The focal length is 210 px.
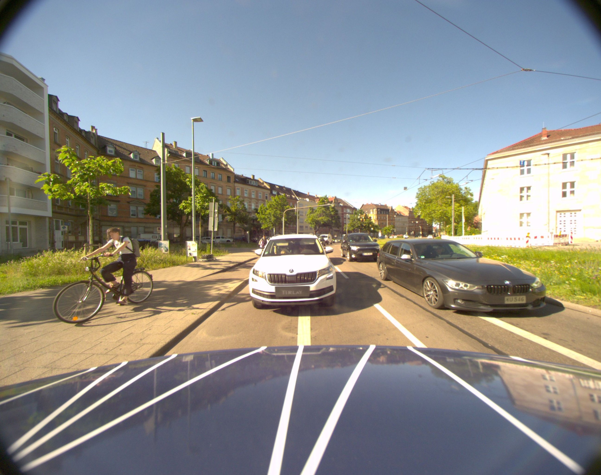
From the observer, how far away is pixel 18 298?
5.41 meters

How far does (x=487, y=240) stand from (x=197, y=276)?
27.5 meters

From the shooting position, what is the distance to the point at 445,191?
5494 cm

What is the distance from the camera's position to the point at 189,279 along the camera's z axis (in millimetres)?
8332

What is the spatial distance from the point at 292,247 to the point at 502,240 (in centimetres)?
2473

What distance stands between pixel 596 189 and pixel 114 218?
68.5 m

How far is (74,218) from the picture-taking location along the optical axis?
2819 centimetres

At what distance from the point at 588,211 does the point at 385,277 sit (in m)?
36.6

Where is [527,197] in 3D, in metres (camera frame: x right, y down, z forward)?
(30.50, -5.80, 28.55)

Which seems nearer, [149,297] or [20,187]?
[149,297]

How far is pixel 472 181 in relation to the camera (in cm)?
1634

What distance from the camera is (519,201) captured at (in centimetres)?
2872

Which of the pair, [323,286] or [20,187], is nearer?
[323,286]

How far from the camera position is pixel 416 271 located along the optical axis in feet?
16.3

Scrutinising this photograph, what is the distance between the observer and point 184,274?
30.4ft

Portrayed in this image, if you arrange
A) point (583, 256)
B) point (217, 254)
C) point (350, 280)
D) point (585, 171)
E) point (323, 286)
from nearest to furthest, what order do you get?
point (323, 286) < point (350, 280) < point (583, 256) < point (217, 254) < point (585, 171)

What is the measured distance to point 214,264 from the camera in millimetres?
12721

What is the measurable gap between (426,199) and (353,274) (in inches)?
2381

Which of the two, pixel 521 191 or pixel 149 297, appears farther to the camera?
pixel 521 191

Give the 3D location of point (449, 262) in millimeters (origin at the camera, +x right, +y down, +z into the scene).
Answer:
(4013, 607, 5746)

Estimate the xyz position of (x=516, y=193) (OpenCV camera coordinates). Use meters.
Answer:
(29.33, -6.35, 28.87)

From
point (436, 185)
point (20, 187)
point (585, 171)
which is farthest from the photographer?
point (436, 185)

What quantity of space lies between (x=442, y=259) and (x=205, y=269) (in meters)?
10.1
